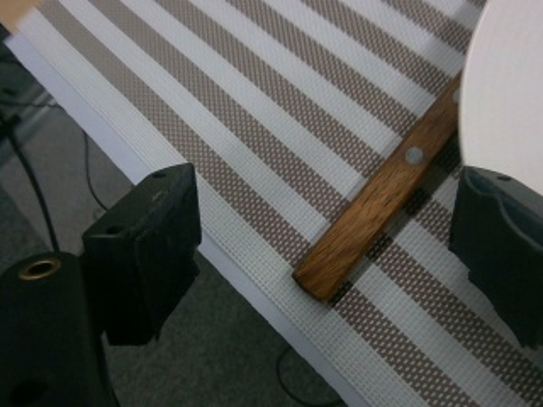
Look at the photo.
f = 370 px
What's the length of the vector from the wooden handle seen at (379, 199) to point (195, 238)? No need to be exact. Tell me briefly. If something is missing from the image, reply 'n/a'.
I'd say 69 mm.

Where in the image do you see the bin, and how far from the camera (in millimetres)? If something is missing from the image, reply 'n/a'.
n/a

